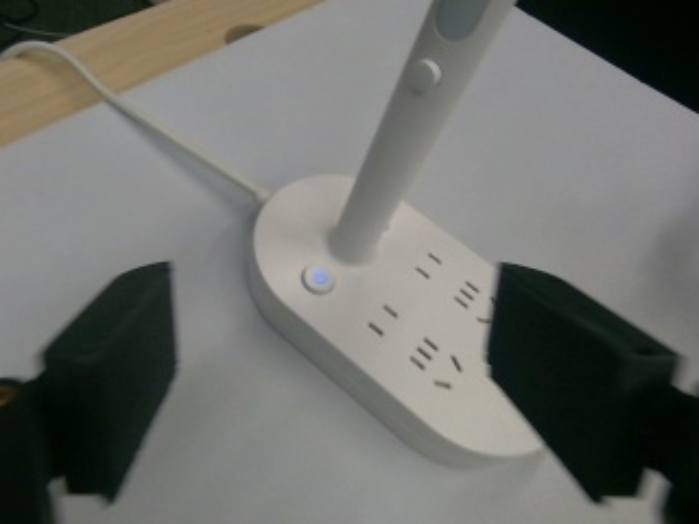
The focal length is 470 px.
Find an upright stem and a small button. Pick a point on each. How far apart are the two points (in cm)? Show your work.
Upright stem: at (389, 153), depth ~ 18.0 cm
Small button: at (320, 282), depth ~ 23.0 cm
Difference across the image ~ 5.6 cm
Depth difference = 23.0 - 18.0 = 5.0 cm
Straight-line distance = sqrt(difference across the image**2 + depth difference**2) = sqrt(5.6**2 + 5.0**2) = 7.5 cm
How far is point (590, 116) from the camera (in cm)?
39.6
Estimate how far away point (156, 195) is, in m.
0.281
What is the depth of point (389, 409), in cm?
21.6
